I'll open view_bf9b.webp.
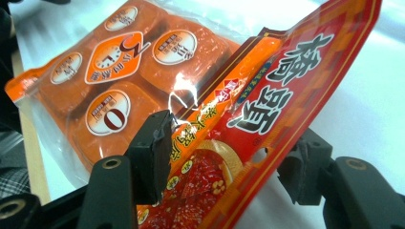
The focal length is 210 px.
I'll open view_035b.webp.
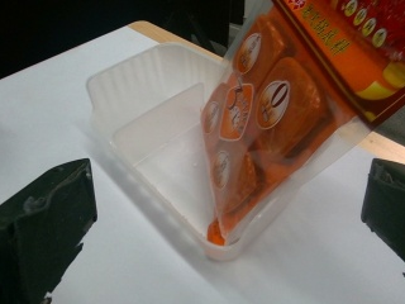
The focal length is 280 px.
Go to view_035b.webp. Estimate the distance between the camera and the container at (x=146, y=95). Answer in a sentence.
By my estimate, the container at (x=146, y=95) is 36.3 cm from the camera.
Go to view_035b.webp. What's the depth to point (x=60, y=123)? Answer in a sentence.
Seen from the camera, point (x=60, y=123) lies at a depth of 38.8 cm.
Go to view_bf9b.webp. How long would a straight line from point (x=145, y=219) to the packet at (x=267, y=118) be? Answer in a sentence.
The distance separating point (x=145, y=219) and the packet at (x=267, y=118) is roughly 8.8 cm.
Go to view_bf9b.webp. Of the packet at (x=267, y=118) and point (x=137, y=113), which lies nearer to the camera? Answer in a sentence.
The packet at (x=267, y=118) and point (x=137, y=113) differ in depth, and the closer of them is the packet at (x=267, y=118).
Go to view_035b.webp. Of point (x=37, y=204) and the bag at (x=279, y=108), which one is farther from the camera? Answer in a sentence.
Of the two, the bag at (x=279, y=108) and point (x=37, y=204), the farther is the bag at (x=279, y=108).
